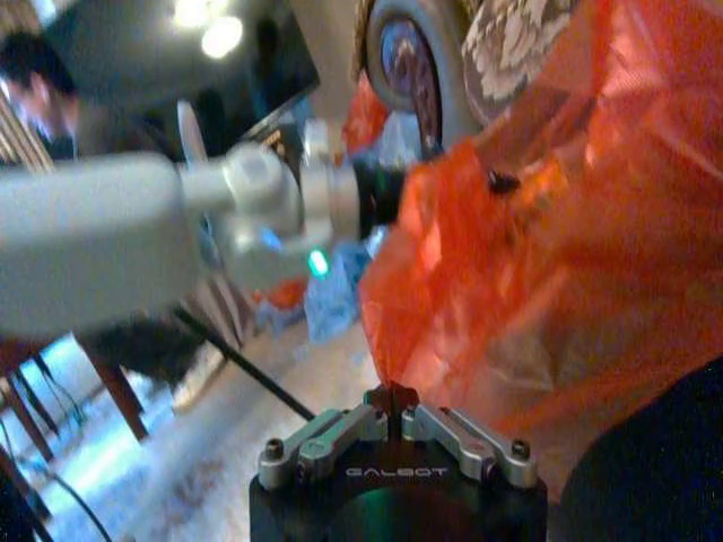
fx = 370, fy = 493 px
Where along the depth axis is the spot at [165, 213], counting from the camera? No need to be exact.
Approximately 0.29 m

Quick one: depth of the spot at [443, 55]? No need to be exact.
Approximately 0.86 m

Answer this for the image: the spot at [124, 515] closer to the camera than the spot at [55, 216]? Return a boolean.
False

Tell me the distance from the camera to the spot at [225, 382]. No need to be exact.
Approximately 1.47 m

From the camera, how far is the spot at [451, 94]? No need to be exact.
Approximately 0.88 m

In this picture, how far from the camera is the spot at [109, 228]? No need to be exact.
Approximately 0.28 m

